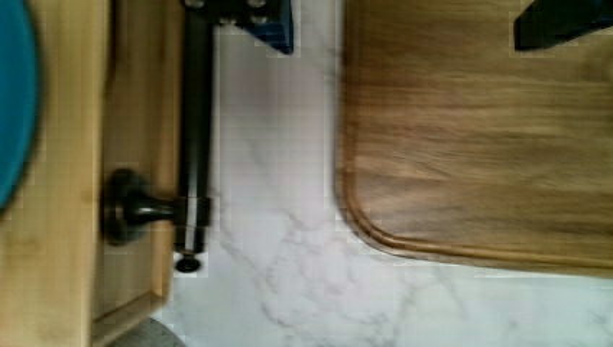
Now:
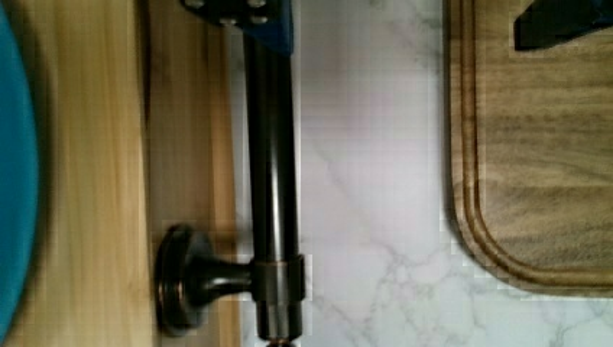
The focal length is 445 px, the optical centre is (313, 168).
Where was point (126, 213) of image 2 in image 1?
[87, 146]
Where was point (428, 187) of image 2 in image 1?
[322, 172]
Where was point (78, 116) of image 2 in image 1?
[64, 82]
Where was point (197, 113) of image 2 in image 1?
[151, 98]
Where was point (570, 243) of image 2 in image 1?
[416, 219]
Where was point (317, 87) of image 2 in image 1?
[248, 92]
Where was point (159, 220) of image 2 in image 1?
[111, 161]
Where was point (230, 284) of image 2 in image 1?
[158, 213]
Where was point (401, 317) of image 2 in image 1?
[294, 269]
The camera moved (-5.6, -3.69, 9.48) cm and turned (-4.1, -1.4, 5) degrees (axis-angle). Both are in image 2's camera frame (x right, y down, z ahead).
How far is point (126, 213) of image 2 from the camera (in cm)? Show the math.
Match in image 1: (87, 146)
Lens distortion: small
Without the rotation = (87, 146) rotated by (4.1, 1.4, -5) degrees = (97, 134)
Disparity in y = 134 - 213 = -79 px
Pixels from centre = 134 - 168 = -34 px
Depth = (focal length × move down - pixels from centre × move ahead) / disparity = (445 × (-3.69) - (-34) × 9.48) / (-79) = (-1642.05 - (-322.32)) / (-79) = -1319.73 / (-79) = 16.7 cm
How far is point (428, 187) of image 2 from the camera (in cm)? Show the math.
Match in image 1: (322, 172)
Lens distortion: small
Without the rotation = (322, 172) rotated by (4.1, 1.4, -5) degrees = (332, 139)
Disparity in x = 332 - 428 = -96 px
Pixels from centre = 332 - 313 = 19 px
Depth = (focal length × move right - pixels from centre × move ahead) / disparity = (445 × (-5.6) - 19 × 9.48) / (-96) = (-2492 - 180.12) / (-96) = -2672.12 / (-96) = 27.8 cm
